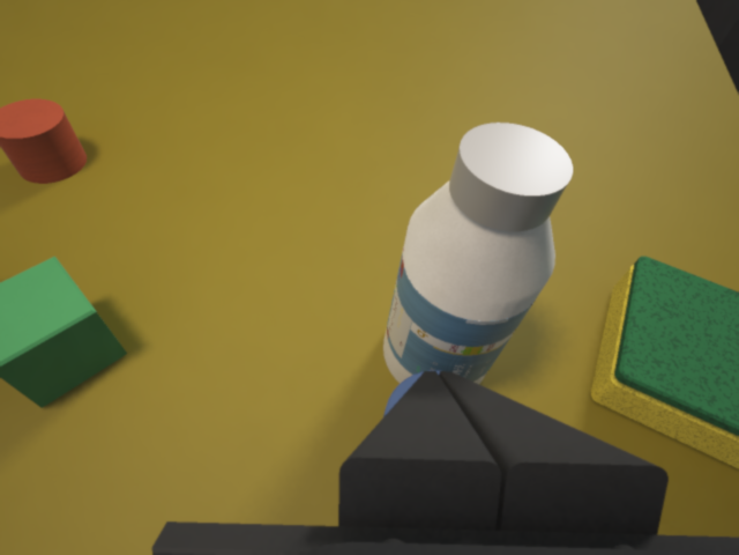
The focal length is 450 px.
Query: Depth reading at the spot at pixel (x=253, y=54)? Roughly is fine. Don't use digits.
Result: Three hundred forty-nine millimetres.
Query: How far is the cylinder near (x=40, y=141) located from the bottle near (x=477, y=253)? Roughly is fine. Don't use digits.
Result: Two hundred thirty-five millimetres.
Query: What distance separates the spot at pixel (x=277, y=453) from the camera? Roughly is fine. Don't use digits.
Result: One hundred seventy-three millimetres.
Query: Give the depth of the cube near (x=51, y=334) relative to the camera. Roughly is fine. Don't use digits.
Result: One hundred fifty-eight millimetres.
Query: Length of the straight line joining the cube near (x=51, y=334) and the spot at pixel (x=277, y=453)? Roughly is fine. Don't use digits.
Result: Ninety-one millimetres.
